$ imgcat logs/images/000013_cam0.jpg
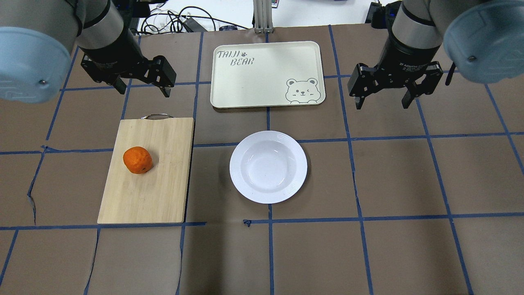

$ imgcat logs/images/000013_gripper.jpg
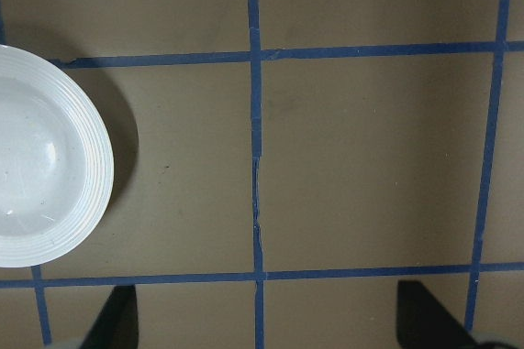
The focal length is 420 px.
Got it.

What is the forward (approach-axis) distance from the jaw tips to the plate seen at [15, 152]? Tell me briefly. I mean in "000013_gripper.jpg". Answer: 11in in the pointing direction.
